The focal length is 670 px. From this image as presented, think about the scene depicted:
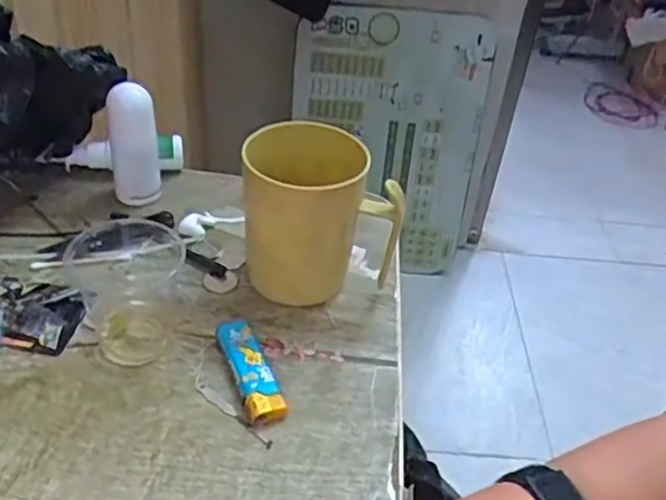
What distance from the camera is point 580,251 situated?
5.800 feet

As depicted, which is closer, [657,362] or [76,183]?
[76,183]

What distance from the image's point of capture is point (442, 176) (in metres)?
1.51

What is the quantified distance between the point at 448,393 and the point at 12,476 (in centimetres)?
104.1

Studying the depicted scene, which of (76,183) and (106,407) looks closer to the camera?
(106,407)

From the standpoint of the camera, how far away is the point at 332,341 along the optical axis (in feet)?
1.50

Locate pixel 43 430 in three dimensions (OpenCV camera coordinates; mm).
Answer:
(-166, 104, 385)

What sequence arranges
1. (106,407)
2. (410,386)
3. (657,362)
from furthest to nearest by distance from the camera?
(657,362), (410,386), (106,407)

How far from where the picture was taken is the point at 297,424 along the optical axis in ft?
1.32

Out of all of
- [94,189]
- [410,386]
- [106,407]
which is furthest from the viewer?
[410,386]

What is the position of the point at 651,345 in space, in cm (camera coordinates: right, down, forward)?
(72.0, 21.5, 151.7)

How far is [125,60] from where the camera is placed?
795 millimetres

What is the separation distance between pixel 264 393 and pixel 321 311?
0.09m

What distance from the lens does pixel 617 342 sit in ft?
4.92

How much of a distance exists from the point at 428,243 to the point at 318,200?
118.2cm

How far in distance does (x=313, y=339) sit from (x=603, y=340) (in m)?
1.21

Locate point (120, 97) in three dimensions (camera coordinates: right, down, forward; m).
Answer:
(-0.161, -0.116, 0.508)

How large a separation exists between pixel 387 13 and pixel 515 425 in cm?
84.6

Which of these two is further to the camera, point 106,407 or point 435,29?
point 435,29

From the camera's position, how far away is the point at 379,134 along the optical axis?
1.45 meters

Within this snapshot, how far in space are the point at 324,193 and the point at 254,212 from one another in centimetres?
5.3

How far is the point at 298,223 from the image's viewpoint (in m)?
0.43

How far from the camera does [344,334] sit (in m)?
0.46
